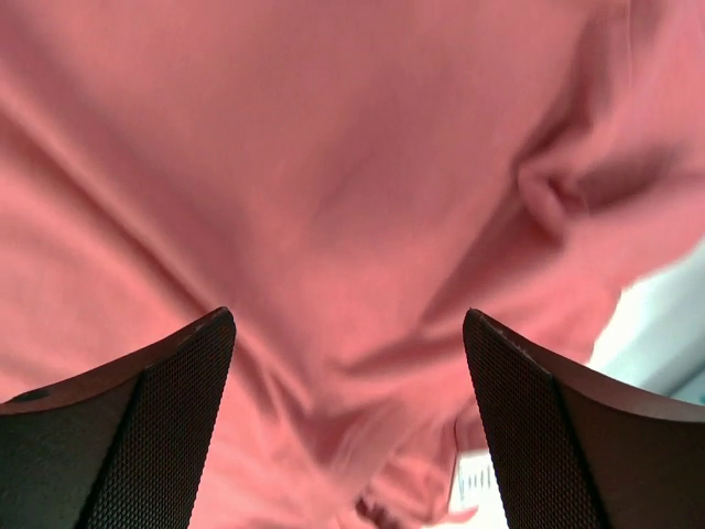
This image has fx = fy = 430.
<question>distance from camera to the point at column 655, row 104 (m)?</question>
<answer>0.176 m.</answer>
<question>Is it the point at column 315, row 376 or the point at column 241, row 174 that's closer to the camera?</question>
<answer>The point at column 241, row 174 is nearer.</answer>
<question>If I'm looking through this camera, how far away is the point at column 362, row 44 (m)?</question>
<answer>The camera is 0.144 m from the point at column 362, row 44.</answer>
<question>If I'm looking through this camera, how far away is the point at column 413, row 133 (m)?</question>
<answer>About 0.163 m from the camera.</answer>
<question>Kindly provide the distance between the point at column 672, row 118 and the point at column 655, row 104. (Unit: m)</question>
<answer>I'd say 0.012 m.</answer>
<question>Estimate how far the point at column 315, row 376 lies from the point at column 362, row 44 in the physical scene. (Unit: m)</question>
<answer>Estimated: 0.146 m.</answer>
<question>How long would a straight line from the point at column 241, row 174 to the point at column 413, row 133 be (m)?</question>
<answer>Estimated: 0.066 m.</answer>
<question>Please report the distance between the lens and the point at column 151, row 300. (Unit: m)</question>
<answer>Maybe 0.173 m.</answer>
